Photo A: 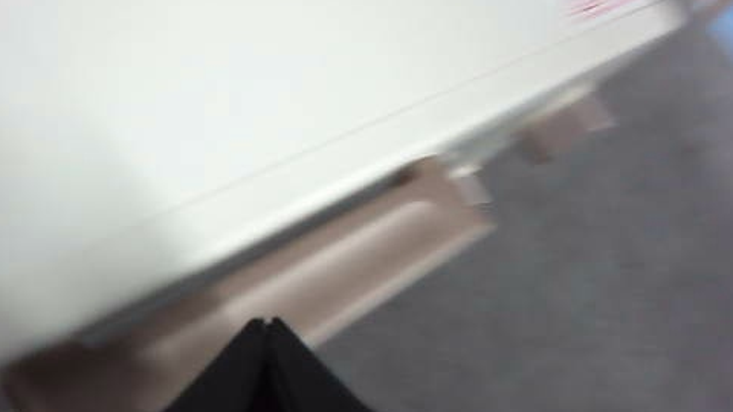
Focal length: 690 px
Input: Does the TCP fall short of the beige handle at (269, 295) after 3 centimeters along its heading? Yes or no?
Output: yes
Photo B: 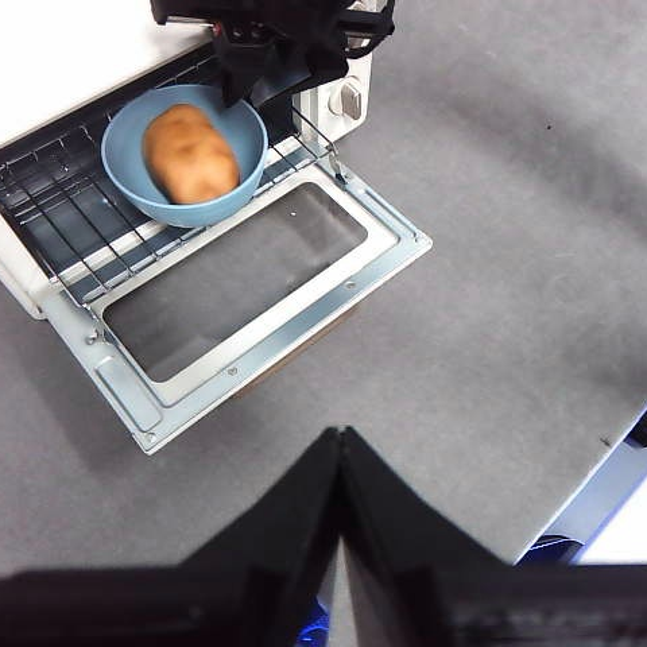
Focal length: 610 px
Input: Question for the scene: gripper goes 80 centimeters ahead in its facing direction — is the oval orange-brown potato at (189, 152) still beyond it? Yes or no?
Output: no
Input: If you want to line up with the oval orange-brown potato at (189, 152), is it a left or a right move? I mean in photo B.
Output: left
